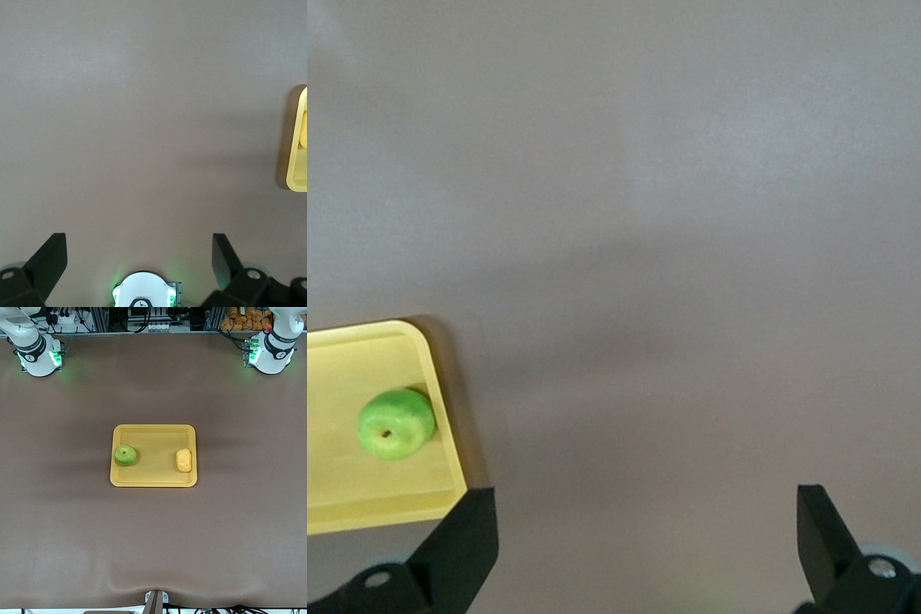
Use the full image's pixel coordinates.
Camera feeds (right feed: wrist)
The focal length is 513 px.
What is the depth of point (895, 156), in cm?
56.7
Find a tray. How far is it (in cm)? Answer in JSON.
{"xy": [335, 486], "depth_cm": 67.6}
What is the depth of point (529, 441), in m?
0.657
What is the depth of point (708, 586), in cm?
70.1
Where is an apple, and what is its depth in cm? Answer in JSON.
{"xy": [397, 422], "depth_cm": 57.9}
